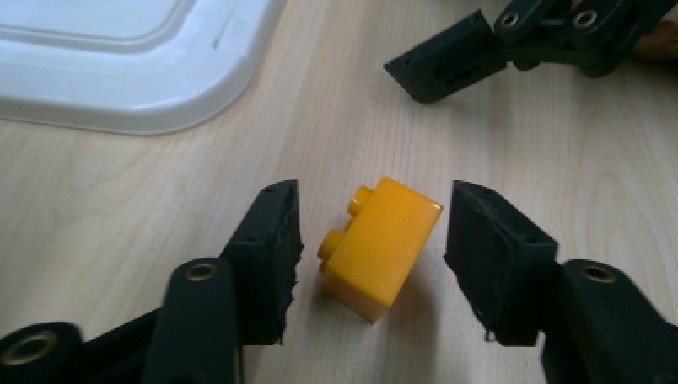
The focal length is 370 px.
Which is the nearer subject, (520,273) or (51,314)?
(520,273)

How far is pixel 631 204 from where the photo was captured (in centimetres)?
13.8

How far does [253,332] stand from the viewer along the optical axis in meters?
0.075

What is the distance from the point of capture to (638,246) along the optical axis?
13.0 centimetres

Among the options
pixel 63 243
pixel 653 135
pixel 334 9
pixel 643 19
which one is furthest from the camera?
pixel 334 9

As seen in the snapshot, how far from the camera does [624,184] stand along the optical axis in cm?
14.2

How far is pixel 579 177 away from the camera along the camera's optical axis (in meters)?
0.142

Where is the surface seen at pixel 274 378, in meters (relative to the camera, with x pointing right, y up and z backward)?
(-0.019, -0.056, -0.109)

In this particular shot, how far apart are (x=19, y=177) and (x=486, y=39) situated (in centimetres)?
17.7

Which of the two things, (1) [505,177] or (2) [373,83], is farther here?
(2) [373,83]

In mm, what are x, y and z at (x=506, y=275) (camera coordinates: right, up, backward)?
(33, -17, -72)

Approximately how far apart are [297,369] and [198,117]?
10.1 centimetres

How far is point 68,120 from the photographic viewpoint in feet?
0.475

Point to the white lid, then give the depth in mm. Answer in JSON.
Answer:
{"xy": [130, 58], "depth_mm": 157}

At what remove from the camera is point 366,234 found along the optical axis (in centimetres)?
9.7

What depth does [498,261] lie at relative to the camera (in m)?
0.075

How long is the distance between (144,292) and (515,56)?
0.144 m

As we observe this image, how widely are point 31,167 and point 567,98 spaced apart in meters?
0.222

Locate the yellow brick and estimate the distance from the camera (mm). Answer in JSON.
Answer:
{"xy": [378, 243], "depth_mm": 96}
